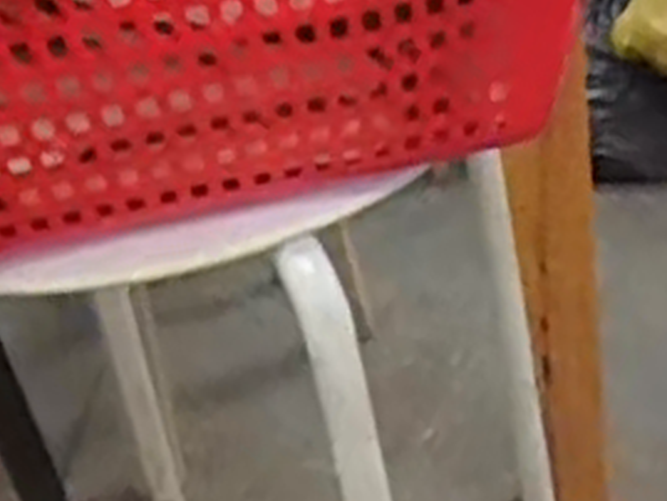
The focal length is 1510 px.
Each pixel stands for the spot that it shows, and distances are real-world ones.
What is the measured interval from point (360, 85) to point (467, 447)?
601 mm

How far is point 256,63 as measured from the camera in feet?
1.661

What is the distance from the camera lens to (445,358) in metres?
1.201

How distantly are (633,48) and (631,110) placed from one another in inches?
2.27

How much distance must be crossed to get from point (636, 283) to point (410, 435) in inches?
9.10

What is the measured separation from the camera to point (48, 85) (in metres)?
0.497

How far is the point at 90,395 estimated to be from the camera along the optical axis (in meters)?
1.078

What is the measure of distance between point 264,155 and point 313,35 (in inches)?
2.04

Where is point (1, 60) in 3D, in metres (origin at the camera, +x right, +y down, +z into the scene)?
(-0.102, -0.059, 0.486)

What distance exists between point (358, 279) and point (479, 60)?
2.148 ft

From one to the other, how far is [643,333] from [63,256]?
68.4 cm

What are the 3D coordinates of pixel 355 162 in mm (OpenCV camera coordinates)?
(8, -32, 548)

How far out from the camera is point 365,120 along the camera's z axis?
21.05 inches

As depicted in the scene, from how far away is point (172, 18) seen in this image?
0.492 metres

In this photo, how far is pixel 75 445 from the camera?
3.550ft

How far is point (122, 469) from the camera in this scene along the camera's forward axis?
1.090 m

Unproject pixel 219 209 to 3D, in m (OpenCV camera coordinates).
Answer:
(-0.040, -0.014, 0.547)

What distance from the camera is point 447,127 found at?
543 mm
